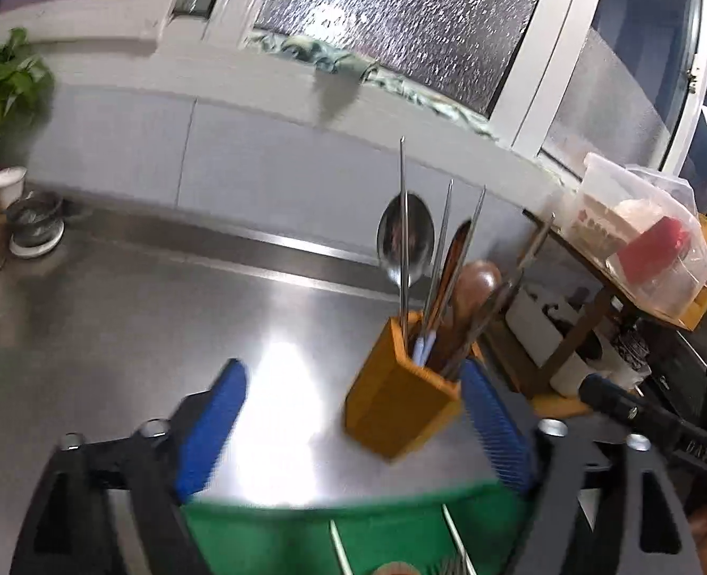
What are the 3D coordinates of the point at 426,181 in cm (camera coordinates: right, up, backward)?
(9.2, 13.4, -39.0)

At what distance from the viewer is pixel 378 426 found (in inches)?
9.32

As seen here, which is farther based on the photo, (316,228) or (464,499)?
(316,228)

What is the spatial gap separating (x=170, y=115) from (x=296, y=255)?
230 millimetres

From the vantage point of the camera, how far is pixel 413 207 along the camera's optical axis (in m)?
0.23

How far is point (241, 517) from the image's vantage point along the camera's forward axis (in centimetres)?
15.0

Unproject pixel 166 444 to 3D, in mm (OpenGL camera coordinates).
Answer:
(-48, -41, -68)

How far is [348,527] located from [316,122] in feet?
1.23

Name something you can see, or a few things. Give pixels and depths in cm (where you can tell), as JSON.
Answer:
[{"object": "orange hexagonal utensil holder", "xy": [400, 399], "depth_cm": 21.7}, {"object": "metal spoon", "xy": [419, 238], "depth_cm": 22.8}, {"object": "plastic bag", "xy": [648, 246]}, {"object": "green mat", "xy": [269, 555]}]

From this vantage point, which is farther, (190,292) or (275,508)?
(190,292)

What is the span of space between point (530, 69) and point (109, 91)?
551 millimetres

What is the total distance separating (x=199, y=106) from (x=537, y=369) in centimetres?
56.9

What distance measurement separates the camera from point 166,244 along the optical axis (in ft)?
1.16

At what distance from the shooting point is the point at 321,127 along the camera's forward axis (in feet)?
1.08

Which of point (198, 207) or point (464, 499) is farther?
point (198, 207)

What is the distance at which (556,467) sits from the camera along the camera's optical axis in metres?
0.06

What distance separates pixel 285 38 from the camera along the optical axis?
0.902 ft

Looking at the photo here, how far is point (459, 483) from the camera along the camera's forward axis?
248mm
